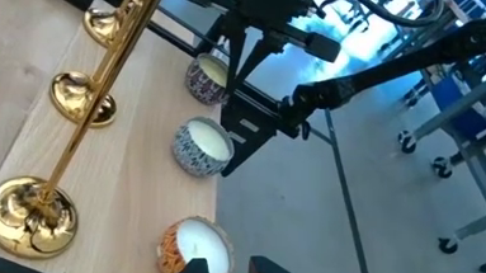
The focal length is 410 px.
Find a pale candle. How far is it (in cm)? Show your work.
Position in the image: (207, 137)
Opposite edges: (190, 121), (228, 159)
Apparent size = √((228 − 190)² + (159 − 121)²) = 54 px
True size ≈ 5.6 cm
Distance = focal length × true size / apparent size = 410 × 5.6 / 54 = 42.5 cm
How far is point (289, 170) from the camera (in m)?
2.513
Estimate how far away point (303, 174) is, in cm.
259.3
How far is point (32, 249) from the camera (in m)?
0.285
